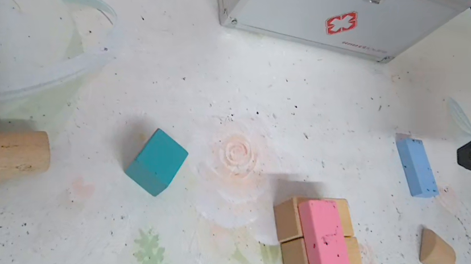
Q: If you push the teal wooden cube at pixel x=153, y=171 toward the centre of the photo, on which side of it are you, left or right?
A: left
Q: Suppose a tracker confused the two and placed the teal wooden cube at pixel x=153, y=171 at the pink painted wooden brick at pixel x=319, y=218's location. In the image, is its error toward the left or right?
A: right
Q: Scanning the photo from top to bottom, which of the teal wooden cube at pixel x=153, y=171 or the pink painted wooden brick at pixel x=319, y=218 would you reach last?
A: the pink painted wooden brick
